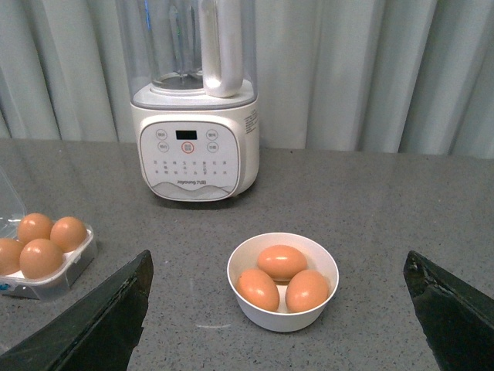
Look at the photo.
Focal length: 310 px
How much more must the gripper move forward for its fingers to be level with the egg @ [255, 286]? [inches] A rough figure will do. 6in.
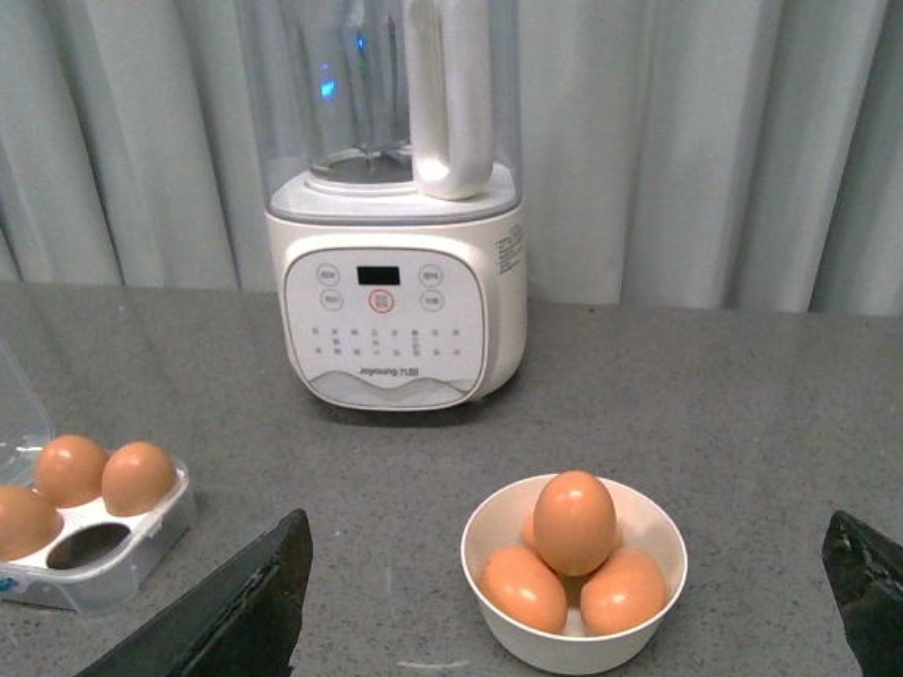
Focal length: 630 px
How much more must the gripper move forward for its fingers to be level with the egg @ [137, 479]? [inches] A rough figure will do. 9in.
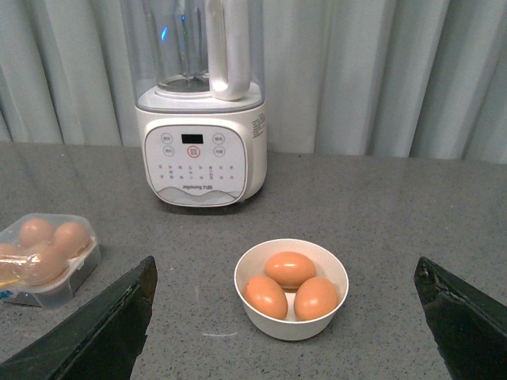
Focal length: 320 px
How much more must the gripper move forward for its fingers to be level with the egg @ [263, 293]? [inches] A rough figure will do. 6in.
